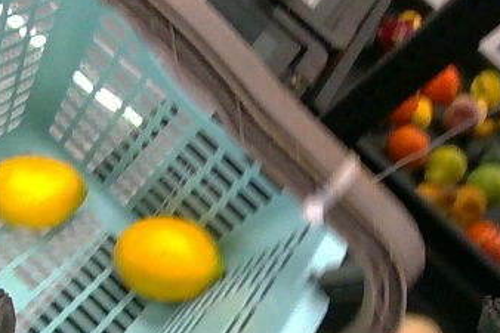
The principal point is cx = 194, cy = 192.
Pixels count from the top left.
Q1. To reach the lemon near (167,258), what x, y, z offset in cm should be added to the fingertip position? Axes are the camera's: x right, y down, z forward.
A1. (-2.9, 3.1, 35.7)

